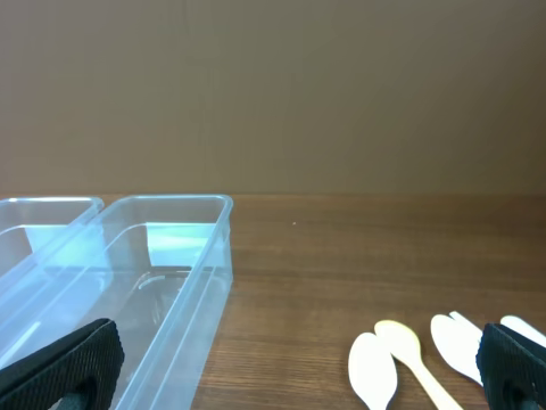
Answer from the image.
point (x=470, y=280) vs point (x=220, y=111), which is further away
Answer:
point (x=220, y=111)
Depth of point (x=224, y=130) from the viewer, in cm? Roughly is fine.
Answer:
approximately 60 cm
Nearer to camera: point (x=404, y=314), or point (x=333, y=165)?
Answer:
point (x=404, y=314)
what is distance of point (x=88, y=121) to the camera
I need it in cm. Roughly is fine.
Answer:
approximately 64 cm
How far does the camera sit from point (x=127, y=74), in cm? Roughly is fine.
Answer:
approximately 59 cm
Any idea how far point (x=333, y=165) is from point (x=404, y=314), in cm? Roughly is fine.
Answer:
approximately 30 cm
